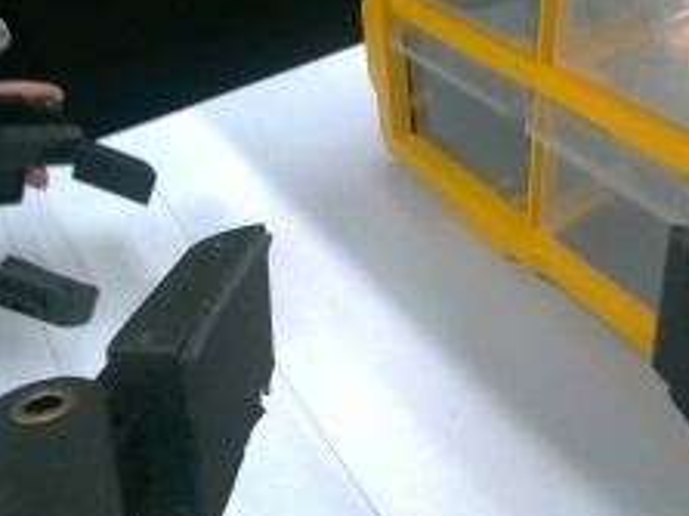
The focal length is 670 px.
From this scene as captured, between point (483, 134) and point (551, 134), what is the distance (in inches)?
3.17

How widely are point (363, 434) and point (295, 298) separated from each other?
97 mm

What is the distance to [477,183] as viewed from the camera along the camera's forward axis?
0.393 meters

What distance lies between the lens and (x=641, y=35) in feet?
0.795

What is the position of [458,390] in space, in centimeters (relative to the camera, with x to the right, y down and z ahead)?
(5.5, 6.3, 31.6)

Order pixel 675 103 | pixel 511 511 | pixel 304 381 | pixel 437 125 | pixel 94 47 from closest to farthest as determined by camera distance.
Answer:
pixel 675 103 → pixel 511 511 → pixel 304 381 → pixel 437 125 → pixel 94 47

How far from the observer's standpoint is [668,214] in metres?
0.253

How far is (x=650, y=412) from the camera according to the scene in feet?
0.958

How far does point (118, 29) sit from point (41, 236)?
2.966 feet

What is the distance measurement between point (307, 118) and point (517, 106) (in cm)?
23.3

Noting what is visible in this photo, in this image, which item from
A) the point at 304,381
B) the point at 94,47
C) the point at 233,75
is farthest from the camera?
the point at 233,75

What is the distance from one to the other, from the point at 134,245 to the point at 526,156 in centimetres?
24.4

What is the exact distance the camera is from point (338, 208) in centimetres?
43.0

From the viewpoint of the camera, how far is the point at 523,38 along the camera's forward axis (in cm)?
30.1

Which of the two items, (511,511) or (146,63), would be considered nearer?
(511,511)

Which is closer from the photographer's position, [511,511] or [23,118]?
[511,511]

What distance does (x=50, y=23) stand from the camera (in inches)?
46.31

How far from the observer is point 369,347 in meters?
0.344

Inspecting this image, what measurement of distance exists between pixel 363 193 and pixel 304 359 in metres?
0.136

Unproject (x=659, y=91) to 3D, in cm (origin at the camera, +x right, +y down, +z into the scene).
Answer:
(12.1, -6.4, 24.5)

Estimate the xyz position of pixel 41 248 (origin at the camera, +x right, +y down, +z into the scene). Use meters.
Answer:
(-0.187, -0.006, 0.436)

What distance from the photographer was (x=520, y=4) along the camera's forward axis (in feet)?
0.966

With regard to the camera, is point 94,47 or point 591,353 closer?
point 591,353
